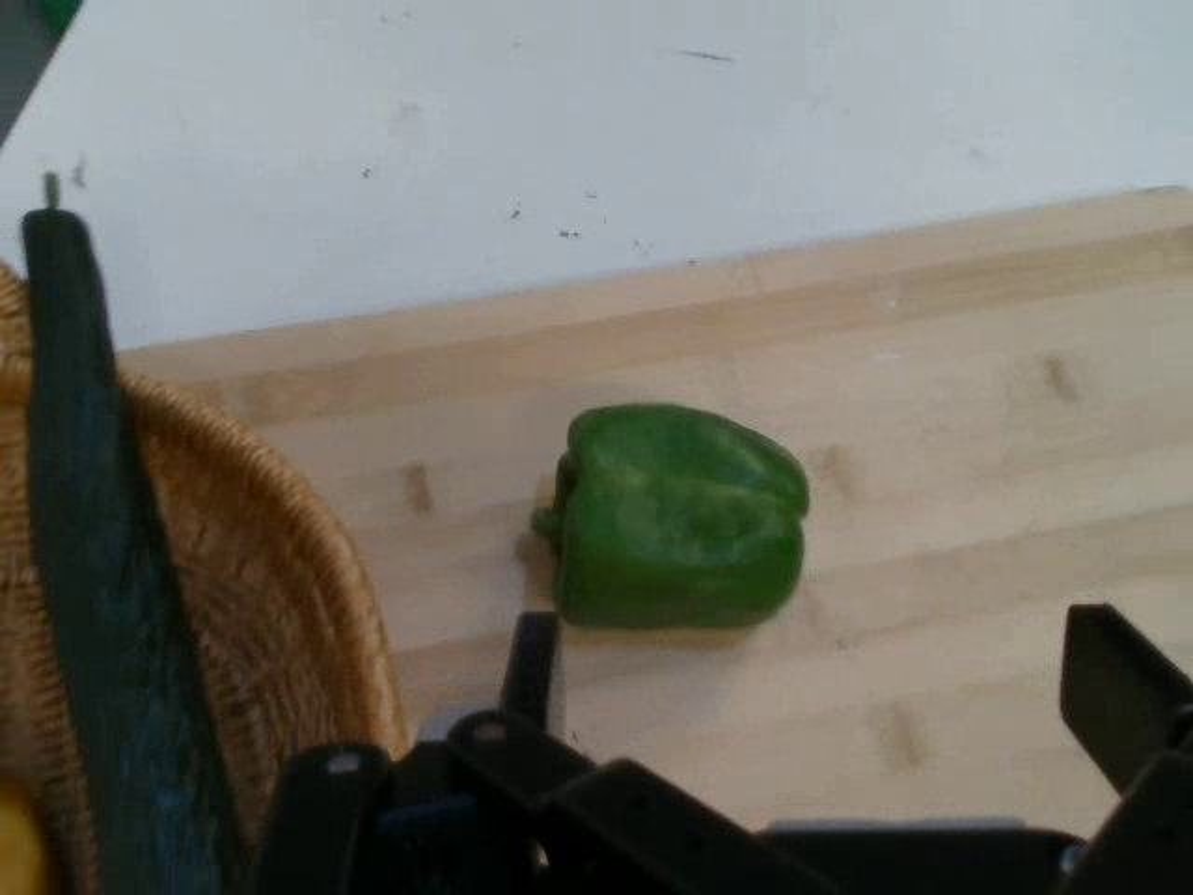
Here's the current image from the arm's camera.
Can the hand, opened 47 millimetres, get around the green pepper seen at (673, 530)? nope
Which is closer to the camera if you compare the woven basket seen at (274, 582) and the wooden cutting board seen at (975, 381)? the woven basket
